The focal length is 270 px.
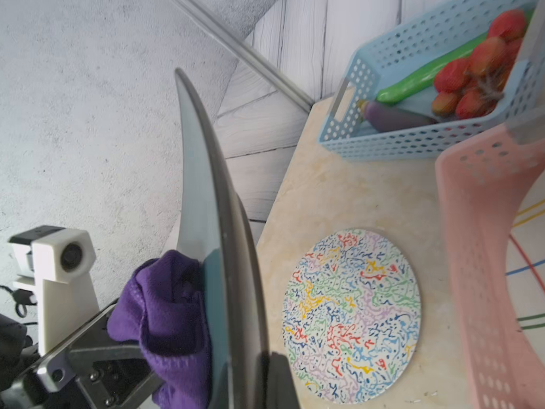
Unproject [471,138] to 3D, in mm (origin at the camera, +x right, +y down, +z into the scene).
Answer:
(209, -65, 314)

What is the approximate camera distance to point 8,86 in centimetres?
42.8

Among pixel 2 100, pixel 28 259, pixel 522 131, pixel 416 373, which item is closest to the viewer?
pixel 28 259

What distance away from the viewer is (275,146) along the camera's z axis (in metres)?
0.764

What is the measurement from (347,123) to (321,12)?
0.210 m

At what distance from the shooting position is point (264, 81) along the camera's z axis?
28.85 inches

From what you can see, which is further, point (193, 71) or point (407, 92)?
point (193, 71)

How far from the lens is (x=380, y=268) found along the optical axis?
1.369 ft

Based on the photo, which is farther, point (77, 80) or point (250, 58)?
point (250, 58)

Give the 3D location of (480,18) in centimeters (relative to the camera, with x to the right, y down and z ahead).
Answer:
(29.3, -24.8, 42.7)

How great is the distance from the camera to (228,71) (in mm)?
676

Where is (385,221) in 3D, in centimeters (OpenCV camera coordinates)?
(17.5, 2.6, 44.3)

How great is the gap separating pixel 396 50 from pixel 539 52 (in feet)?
0.788

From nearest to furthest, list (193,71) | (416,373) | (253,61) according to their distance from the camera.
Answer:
(416,373)
(193,71)
(253,61)

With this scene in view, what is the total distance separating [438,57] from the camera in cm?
47.0

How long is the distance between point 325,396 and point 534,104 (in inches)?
17.17

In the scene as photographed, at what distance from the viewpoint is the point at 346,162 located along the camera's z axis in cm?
56.5

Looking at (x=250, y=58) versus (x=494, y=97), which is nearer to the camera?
(x=494, y=97)

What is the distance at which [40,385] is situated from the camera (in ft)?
0.529

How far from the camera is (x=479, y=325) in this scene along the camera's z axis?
0.267 metres

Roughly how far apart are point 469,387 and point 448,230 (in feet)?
0.415

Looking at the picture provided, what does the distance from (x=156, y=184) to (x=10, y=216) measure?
272 millimetres

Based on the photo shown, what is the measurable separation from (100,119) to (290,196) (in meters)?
0.450
